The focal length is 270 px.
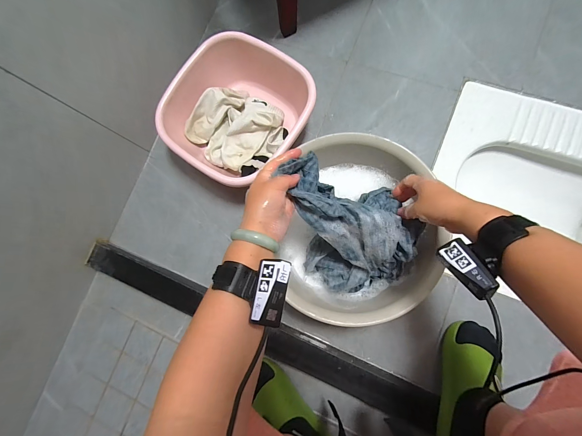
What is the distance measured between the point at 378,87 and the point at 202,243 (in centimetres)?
56.9

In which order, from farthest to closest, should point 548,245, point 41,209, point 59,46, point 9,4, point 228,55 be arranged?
point 228,55, point 41,209, point 59,46, point 9,4, point 548,245

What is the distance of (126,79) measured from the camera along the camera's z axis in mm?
587

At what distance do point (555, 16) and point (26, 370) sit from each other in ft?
4.69

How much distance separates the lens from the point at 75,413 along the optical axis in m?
0.62

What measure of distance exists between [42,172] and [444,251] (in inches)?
26.78

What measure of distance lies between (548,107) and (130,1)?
3.002 feet

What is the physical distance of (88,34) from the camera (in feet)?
1.62

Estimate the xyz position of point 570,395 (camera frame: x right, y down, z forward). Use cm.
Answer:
(34.4, 21.8, 32.8)

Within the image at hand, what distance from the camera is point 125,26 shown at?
0.55m

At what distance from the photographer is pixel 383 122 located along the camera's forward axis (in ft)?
2.06

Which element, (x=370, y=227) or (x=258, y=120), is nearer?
(x=370, y=227)

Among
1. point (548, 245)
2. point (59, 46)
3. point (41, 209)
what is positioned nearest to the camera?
point (548, 245)

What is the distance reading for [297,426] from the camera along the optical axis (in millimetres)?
495

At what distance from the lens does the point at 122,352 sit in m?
0.62

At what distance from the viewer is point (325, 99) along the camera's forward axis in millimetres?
658

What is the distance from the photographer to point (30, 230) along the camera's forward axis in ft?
1.67

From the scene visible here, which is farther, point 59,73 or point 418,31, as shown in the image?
point 418,31

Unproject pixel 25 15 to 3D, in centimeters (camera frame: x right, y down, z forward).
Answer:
(-39.6, -30.1, 39.6)

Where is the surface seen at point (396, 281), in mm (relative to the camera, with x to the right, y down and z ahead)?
(204, 123, 517)

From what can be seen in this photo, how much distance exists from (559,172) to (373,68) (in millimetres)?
502

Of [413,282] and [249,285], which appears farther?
[413,282]

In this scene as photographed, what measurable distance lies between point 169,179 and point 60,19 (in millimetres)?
336
